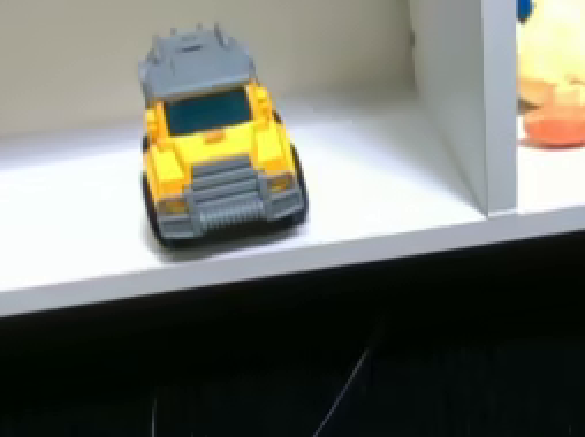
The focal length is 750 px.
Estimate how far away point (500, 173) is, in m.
0.291
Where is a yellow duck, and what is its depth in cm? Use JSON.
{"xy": [576, 10], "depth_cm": 33.9}
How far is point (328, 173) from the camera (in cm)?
35.0
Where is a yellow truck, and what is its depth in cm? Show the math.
Pixel: (224, 169)
Edge pixels: (144, 145), (280, 121)
Size in pixels = sqrt((280 - 144)^2 + (145 - 121)^2) = 138 px
Real size ≈ 5.5 cm
Distance from the camera = focal length * real size / size in pixels = 750 * 5.5 / 138 = 29.9 cm
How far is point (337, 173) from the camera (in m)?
0.348
